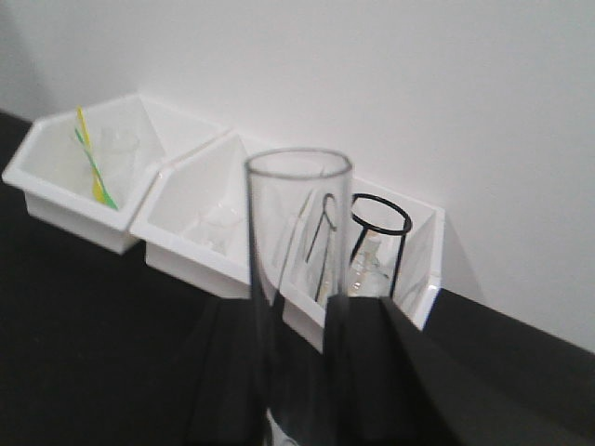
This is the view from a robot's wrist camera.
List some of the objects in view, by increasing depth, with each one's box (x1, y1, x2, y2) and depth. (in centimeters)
1. white plastic bin: [131, 133, 444, 349]; 52.5 cm
2. clear plastic bottle: [348, 233, 390, 296]; 53.3 cm
3. white plastic bin: [3, 94, 225, 254]; 54.6 cm
4. yellow and green toothbrush: [74, 107, 118, 210]; 57.8 cm

